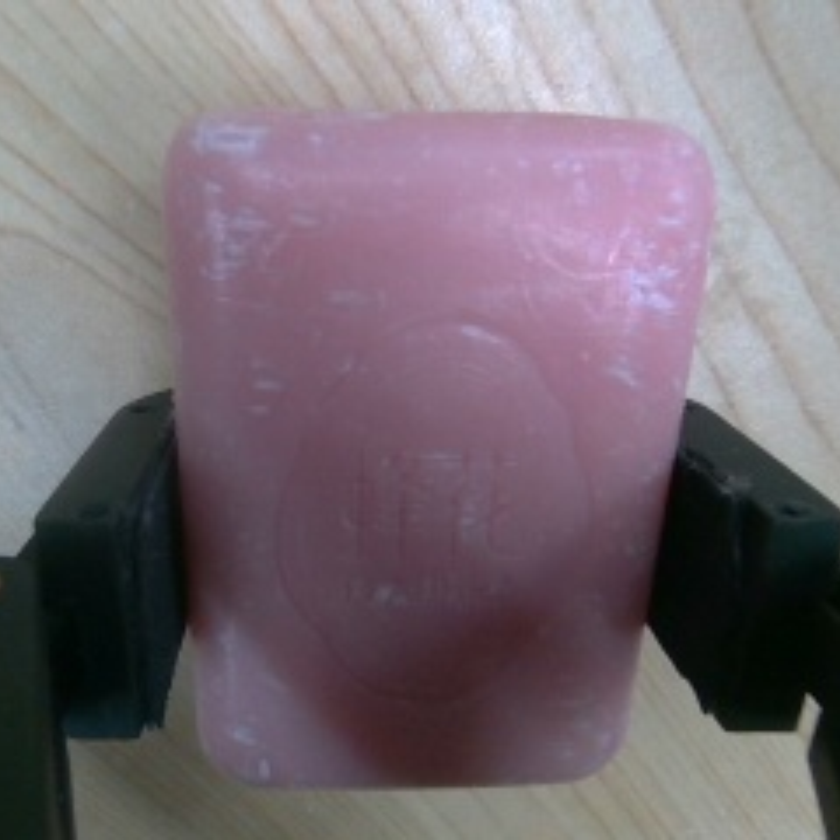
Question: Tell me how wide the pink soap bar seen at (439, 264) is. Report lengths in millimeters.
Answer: 44 mm.

